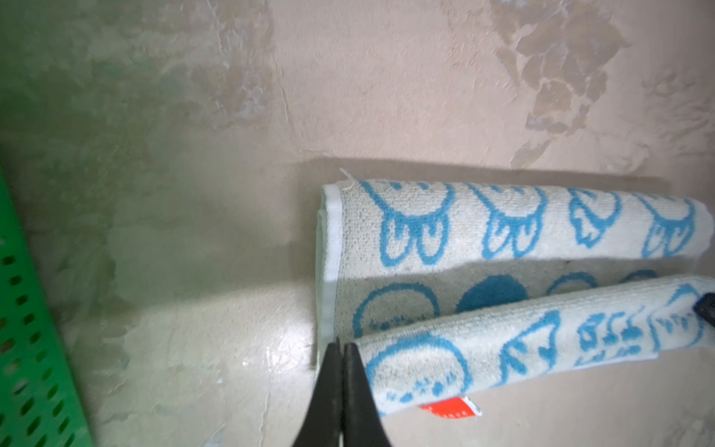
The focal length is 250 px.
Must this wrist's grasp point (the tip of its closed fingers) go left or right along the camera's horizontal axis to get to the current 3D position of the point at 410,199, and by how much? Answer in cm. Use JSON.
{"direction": "right", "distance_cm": 3.2}

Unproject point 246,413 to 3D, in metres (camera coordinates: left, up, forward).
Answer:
(0.054, -0.102, 0.138)

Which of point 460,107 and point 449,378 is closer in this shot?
point 449,378

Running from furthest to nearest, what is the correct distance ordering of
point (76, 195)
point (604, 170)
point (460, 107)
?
point (604, 170) → point (460, 107) → point (76, 195)

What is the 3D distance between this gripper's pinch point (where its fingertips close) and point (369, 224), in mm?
54

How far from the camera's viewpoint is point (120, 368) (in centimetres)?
12.3

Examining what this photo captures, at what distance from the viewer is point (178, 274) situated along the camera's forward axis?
0.410 ft

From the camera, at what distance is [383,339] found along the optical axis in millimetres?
107

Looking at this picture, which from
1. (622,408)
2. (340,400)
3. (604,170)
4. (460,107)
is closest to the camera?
(340,400)

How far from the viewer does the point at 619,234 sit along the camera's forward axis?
15.4 cm

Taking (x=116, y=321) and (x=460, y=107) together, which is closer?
(x=116, y=321)

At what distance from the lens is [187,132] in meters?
0.12

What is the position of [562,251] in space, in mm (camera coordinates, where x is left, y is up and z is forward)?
(-131, -20, 149)

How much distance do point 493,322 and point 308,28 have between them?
164mm

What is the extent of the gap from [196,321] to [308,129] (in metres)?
0.11

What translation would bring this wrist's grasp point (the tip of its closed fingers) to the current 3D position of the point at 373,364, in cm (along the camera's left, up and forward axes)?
(-1.3, -0.6, 0.9)

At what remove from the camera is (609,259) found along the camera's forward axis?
6.26 inches

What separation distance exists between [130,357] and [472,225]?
0.597 feet

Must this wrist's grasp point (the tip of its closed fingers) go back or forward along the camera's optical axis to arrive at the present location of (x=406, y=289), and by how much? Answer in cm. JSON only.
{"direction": "forward", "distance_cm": 3.6}

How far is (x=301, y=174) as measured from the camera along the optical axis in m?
0.13

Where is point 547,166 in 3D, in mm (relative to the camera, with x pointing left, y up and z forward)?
(-135, 31, 166)

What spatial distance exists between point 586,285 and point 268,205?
204mm

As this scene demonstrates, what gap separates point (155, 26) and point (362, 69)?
0.10 meters

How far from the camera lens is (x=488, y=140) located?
6.10 inches

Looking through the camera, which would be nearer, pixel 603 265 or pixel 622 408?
pixel 603 265

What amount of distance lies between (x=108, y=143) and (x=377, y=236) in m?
0.13

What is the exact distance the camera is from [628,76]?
174 millimetres
